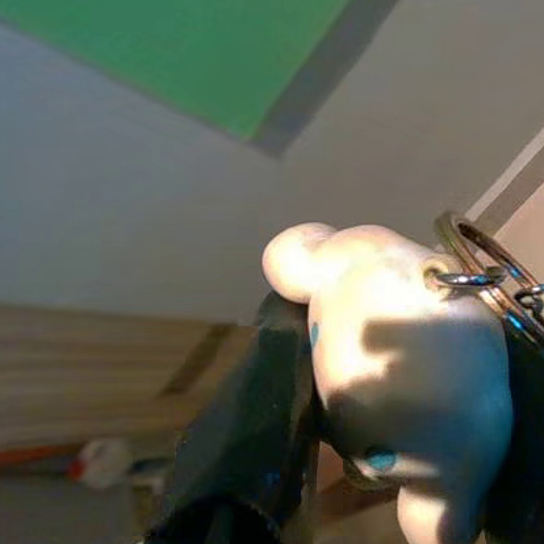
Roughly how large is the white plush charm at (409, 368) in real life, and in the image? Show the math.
Real span ~ 4.6 cm
Opposite edges: (355, 228), (475, 538)
Span in the image = sqrt((475 - 355)**2 + (538 - 228)**2) = 332 px
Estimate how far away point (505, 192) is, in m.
0.896
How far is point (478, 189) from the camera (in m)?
0.866
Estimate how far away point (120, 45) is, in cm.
42.3
